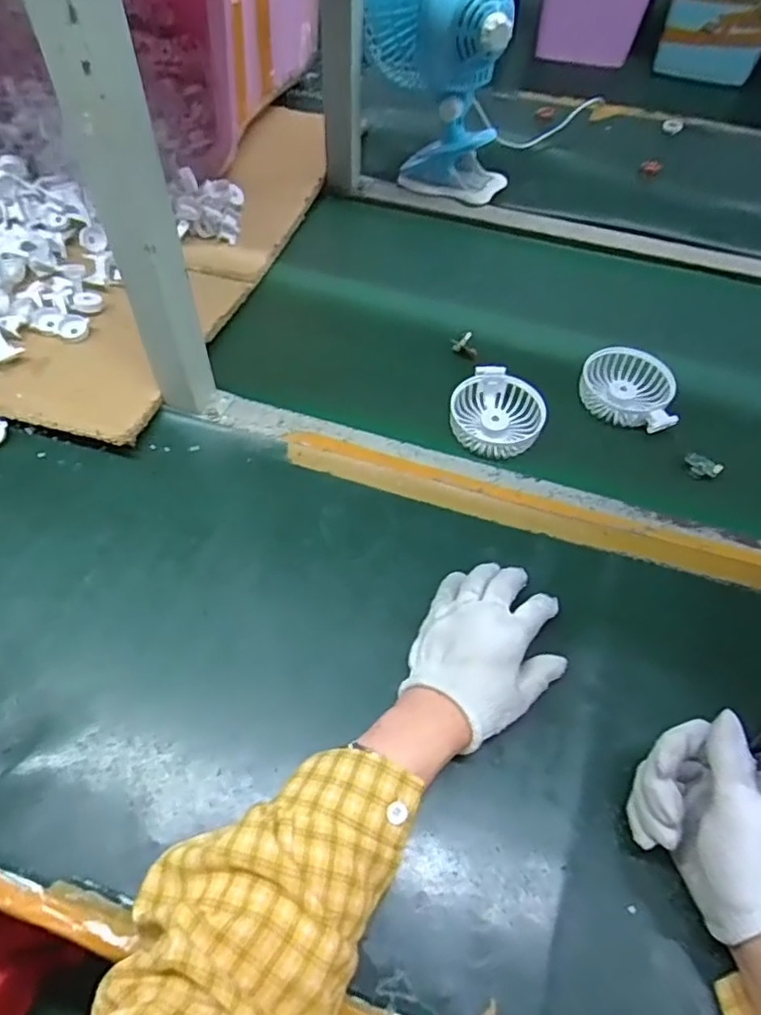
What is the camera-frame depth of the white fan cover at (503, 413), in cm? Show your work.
Edge pixels: (449, 413), (546, 413)
True size across the view ≈ 9.4 cm
Apparent size = 546 − 449 = 97 px
Focal length ≈ 620 px
Depth = focal length × true size / apparent size = 620 × 9.4 / 97 = 60.1 cm
